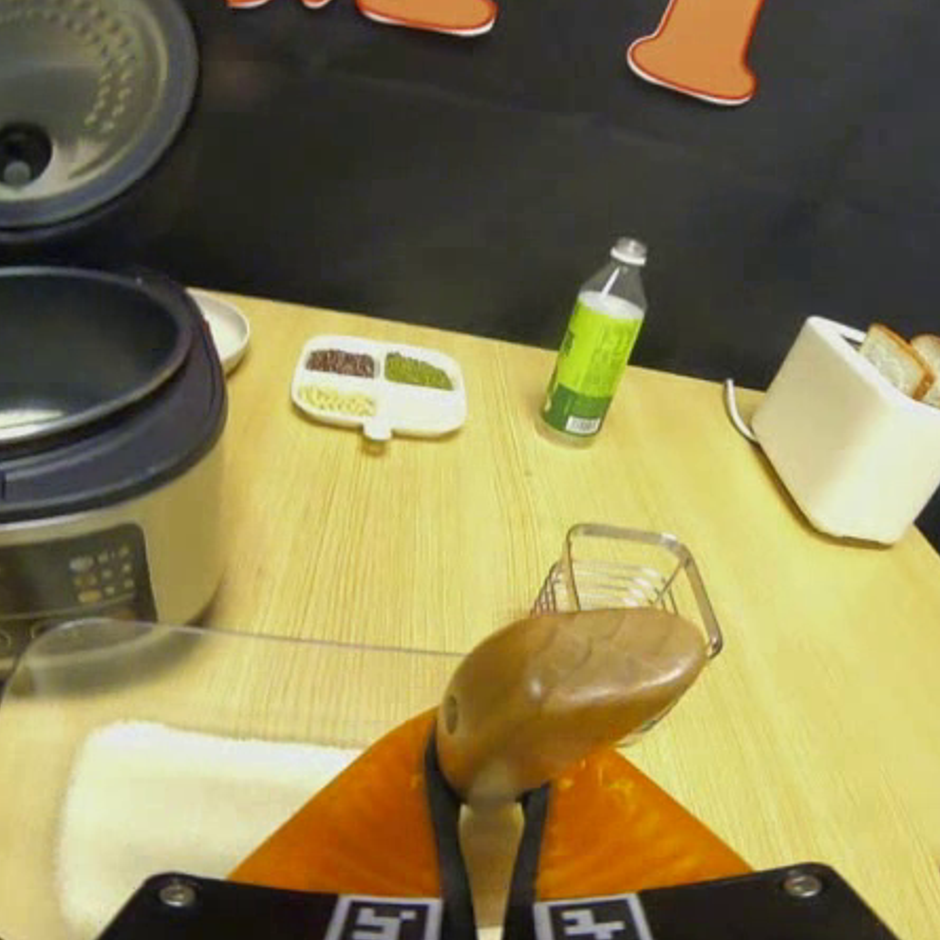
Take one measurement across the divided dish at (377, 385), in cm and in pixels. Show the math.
Real size: about 17.2 cm
Edges: (291, 378), (467, 403)
Apparent size = sqrt((467 - 291)^2 + (403 - 378)^2) = 178 px
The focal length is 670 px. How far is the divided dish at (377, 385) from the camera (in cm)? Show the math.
Distance from the camera = focal length * real size / apparent size = 670 * 17.2 / 178 = 64.7 cm
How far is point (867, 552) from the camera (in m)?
0.57
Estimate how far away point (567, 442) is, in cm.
64.4
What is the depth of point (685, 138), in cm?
73.0
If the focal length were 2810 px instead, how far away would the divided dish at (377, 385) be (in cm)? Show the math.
Distance from the camera = focal length * real size / apparent size = 2810 * 17.2 / 178 = 271.5 cm
